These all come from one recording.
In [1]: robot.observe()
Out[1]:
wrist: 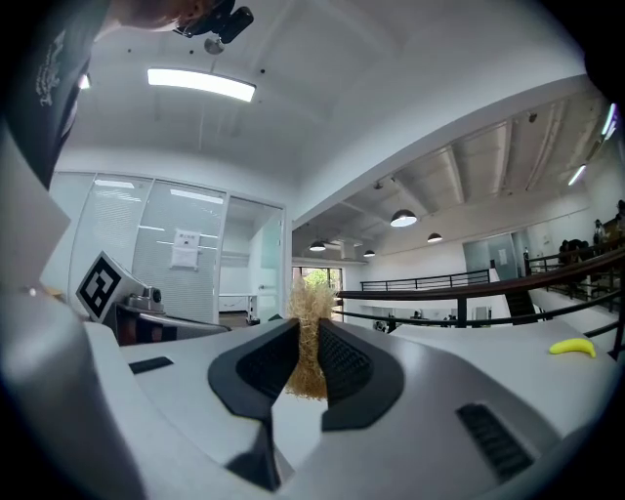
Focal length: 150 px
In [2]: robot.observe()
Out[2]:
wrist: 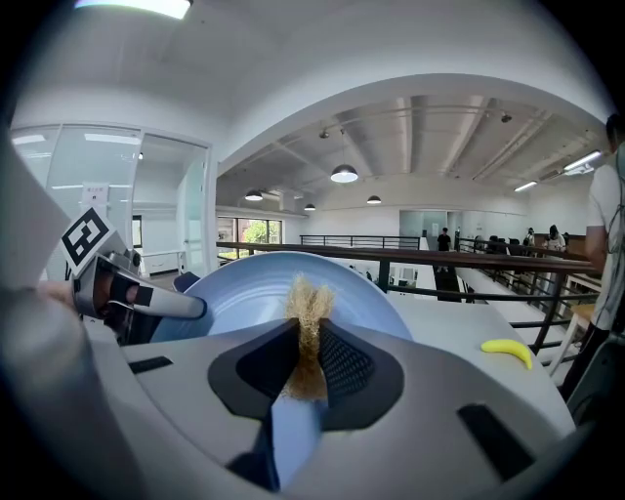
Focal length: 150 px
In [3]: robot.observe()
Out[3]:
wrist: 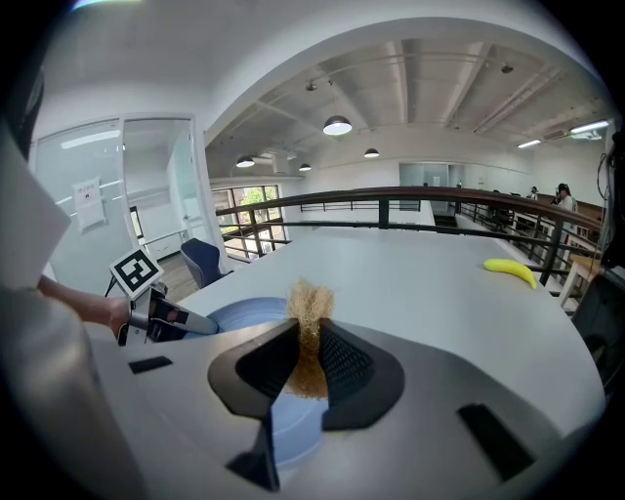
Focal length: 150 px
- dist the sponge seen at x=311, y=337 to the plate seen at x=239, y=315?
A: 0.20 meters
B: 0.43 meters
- A
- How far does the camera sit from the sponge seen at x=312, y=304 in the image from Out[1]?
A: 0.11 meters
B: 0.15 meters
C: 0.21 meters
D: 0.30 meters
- A
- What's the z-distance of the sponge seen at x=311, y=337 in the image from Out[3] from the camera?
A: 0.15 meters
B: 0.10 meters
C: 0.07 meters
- B
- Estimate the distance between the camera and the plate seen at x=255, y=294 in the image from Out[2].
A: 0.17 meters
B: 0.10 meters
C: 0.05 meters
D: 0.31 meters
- A
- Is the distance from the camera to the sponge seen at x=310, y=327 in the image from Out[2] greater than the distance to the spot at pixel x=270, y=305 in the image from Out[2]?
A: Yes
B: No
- B
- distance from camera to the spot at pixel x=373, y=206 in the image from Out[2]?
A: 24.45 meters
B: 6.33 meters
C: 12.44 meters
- B
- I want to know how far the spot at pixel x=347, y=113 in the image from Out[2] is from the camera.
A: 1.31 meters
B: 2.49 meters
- B
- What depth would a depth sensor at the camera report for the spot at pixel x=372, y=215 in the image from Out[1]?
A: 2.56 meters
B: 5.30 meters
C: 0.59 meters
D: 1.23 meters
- B
